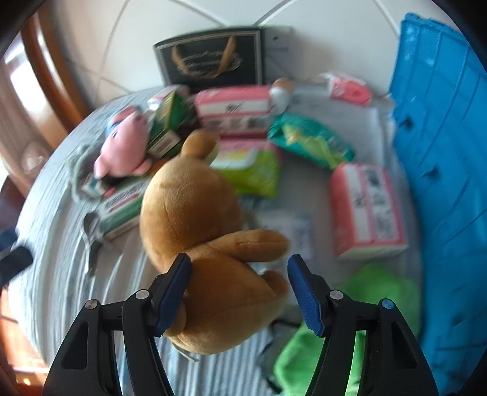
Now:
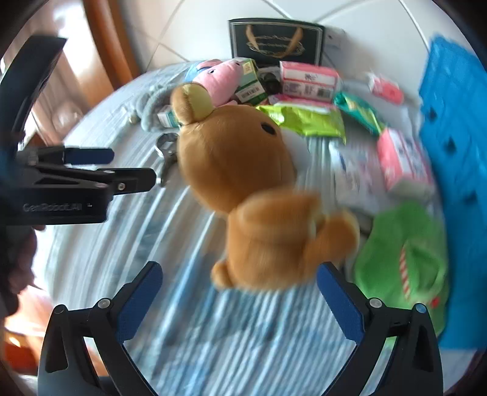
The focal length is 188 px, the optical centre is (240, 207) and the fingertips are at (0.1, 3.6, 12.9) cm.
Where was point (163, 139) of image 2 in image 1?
[89, 219]
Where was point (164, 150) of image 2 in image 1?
[90, 234]
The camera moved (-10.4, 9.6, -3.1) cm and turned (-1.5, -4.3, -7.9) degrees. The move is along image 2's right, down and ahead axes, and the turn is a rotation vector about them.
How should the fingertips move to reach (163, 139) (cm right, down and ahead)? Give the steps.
Match in image 1: (89, 219)
Lens distortion: too large to triangulate
Depth by eye ≈ 29.5 cm
Right of the camera ≈ -13.4 cm
Down from the camera ≈ -11.9 cm
Offset = (right, down, depth) - fingertips = (-13.4, -11.9, 29.5) - (0.1, 3.6, 12.9) = (-13.5, -15.5, 16.6) cm
Would the fingertips close on that exact spot? no
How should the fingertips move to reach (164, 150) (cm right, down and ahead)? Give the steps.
Match in image 1: (90, 234)
Lens distortion: too large to triangulate
Depth by eye ≈ 27.0 cm
Right of the camera ≈ -11.9 cm
Down from the camera ≈ -9.1 cm
Offset = (right, down, depth) - fingertips = (-11.9, -9.1, 27.0) - (0.1, 3.6, 12.9) = (-12.0, -12.7, 14.1) cm
Would the fingertips close on that exact spot? no
